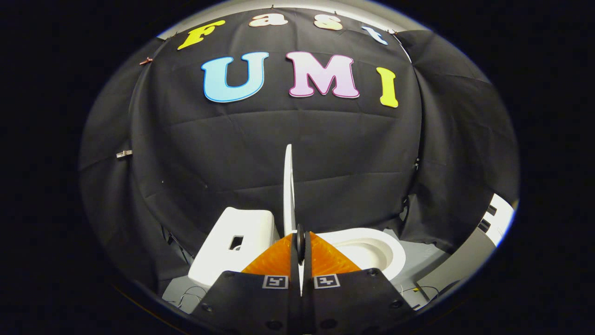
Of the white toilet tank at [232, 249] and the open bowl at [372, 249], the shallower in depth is the white toilet tank.
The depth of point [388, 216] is 102.3 cm.
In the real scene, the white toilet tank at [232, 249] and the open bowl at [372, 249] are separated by 56.3 cm, point to point.
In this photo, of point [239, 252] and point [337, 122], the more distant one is point [337, 122].
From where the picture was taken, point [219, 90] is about 51.0 cm away.
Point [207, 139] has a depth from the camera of 57.2 cm.
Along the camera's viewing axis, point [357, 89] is 64.5 cm out.
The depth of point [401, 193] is 97.3 cm.
